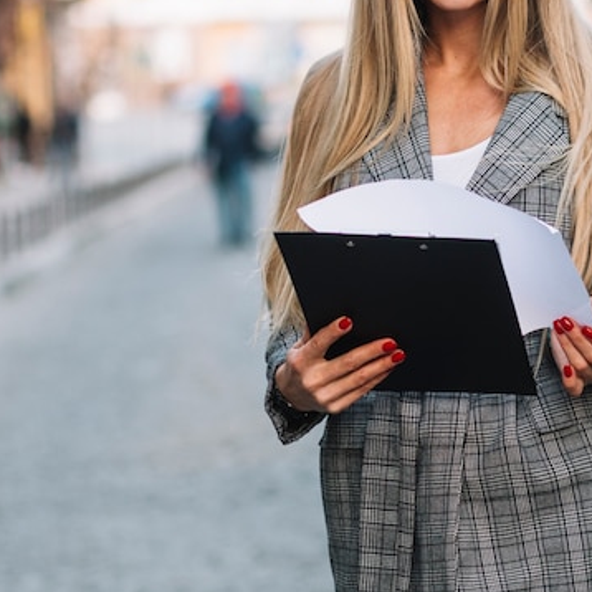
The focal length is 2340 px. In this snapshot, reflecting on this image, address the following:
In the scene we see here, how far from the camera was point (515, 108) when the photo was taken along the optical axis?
9.94ft

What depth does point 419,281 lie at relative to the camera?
2.83m

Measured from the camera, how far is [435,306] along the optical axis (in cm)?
286

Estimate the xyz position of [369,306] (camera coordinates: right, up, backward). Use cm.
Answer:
(9, -1, -286)

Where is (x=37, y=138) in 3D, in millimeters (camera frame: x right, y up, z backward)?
(-5432, 3315, -49238)

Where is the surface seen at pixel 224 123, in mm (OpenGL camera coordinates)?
(-764, 1834, -24874)

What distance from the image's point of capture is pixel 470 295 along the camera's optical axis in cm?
284

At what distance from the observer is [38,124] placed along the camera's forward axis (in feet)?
174

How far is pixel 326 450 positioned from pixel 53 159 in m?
43.1

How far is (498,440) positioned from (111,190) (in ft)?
109

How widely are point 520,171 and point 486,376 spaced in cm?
28

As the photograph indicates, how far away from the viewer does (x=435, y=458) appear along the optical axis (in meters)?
2.95

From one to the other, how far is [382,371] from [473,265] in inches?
7.3

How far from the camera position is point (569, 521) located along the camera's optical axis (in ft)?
9.74

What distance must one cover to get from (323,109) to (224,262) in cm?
2009

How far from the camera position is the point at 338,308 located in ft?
9.41

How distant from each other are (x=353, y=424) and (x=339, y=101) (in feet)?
1.43

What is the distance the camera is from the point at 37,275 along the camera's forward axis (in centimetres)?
2151
